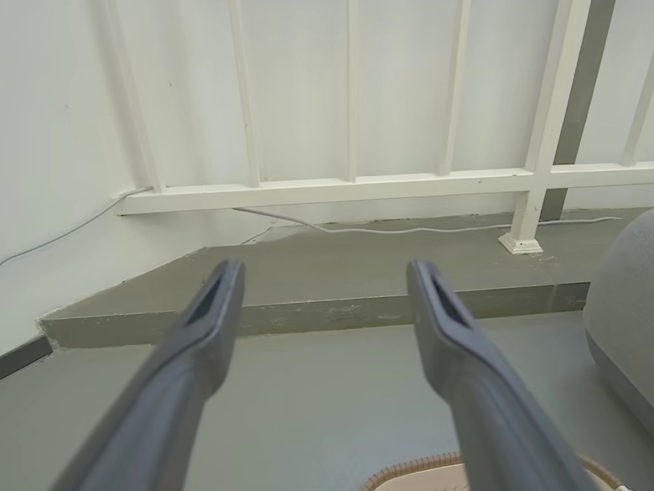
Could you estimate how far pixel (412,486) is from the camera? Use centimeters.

About 43.1 centimeters from the camera.

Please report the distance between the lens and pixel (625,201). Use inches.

Around 43.6 inches.

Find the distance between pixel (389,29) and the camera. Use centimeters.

Looks like 89.6 centimeters.

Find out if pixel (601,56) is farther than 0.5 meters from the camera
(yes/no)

yes

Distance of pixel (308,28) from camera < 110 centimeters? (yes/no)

yes

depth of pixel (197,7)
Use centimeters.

Pixel (197,7) sits about 76.8 centimeters away.

